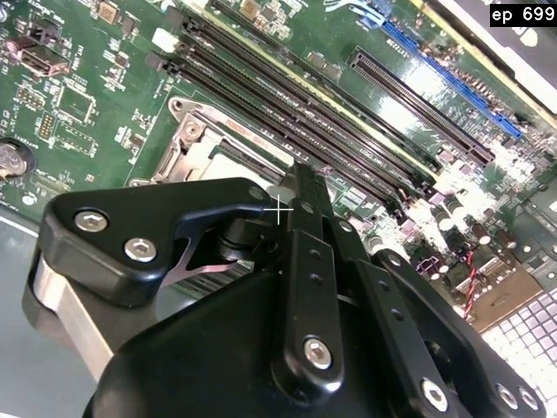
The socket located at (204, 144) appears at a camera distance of 175 millimetres.
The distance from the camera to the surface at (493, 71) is 95 millimetres.
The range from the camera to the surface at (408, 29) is 126 millimetres.
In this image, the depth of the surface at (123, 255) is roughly 69 millimetres.
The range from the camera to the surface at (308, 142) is 179 millimetres.
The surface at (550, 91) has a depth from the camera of 97 millimetres.
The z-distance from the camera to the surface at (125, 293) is 68 millimetres.
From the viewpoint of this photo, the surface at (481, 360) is 85 millimetres away.
